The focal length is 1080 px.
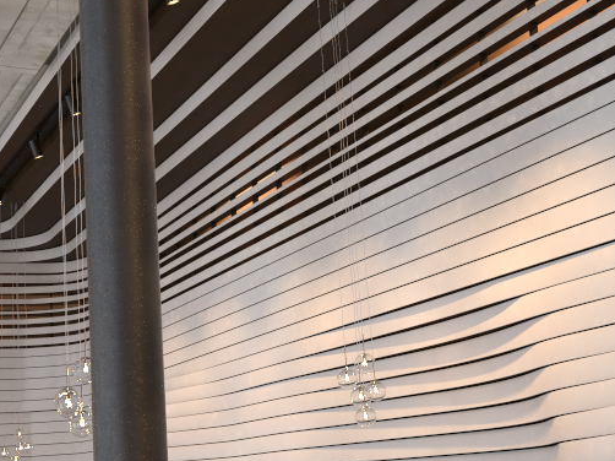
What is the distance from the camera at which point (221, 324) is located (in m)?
12.6

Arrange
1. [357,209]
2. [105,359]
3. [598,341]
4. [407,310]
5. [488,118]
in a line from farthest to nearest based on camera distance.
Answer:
[357,209] > [407,310] > [488,118] > [598,341] > [105,359]

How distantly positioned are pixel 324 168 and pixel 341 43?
1319 mm

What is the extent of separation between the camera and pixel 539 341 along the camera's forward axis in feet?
26.0

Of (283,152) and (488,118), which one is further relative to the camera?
(283,152)

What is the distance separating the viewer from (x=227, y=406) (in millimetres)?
12293

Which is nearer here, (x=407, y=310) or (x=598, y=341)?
(x=598, y=341)

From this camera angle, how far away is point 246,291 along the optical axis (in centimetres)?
1208

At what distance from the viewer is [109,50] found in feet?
18.6

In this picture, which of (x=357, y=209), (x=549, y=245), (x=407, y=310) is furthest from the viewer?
(x=357, y=209)

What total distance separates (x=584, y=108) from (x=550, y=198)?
66 cm

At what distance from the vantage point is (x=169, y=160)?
13.5 metres

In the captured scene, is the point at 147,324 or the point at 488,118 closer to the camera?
the point at 147,324

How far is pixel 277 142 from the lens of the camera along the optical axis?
38.6 ft

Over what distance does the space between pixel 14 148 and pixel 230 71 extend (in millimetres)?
4137

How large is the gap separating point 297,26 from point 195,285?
4356 millimetres

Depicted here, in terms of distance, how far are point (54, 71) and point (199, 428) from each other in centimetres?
442

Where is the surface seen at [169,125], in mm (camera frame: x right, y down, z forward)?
(-1615, -1223, 12619)

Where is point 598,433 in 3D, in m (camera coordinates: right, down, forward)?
(1.84, 1.29, 6.97)

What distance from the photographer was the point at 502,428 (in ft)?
30.3

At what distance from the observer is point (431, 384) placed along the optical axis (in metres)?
9.39

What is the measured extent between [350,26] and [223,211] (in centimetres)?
375

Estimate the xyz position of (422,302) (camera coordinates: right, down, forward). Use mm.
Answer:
(960, 608, 9203)
